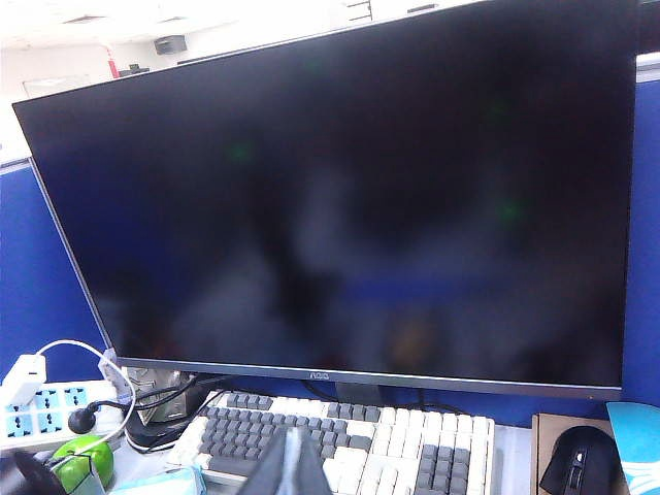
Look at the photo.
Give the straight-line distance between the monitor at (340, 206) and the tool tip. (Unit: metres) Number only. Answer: 0.362
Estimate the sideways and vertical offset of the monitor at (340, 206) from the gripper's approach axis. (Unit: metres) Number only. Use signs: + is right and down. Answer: [0.006, 0.121]
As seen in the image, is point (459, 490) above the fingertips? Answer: no
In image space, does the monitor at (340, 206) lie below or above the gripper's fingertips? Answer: above
